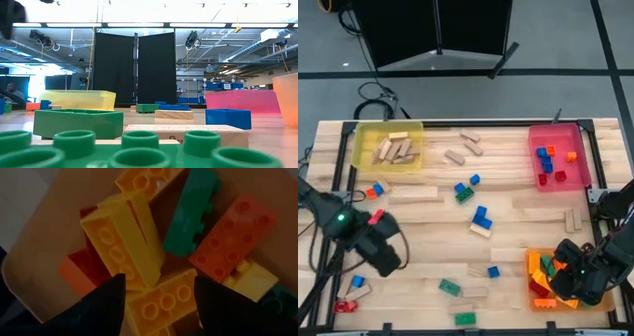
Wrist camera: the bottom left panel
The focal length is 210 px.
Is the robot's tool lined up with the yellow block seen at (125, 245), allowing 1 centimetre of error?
No.
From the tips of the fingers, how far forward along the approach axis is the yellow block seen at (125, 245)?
3.6 centimetres.
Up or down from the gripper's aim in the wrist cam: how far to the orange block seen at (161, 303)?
4.2 centimetres down.
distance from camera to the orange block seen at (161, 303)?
15.9 centimetres.
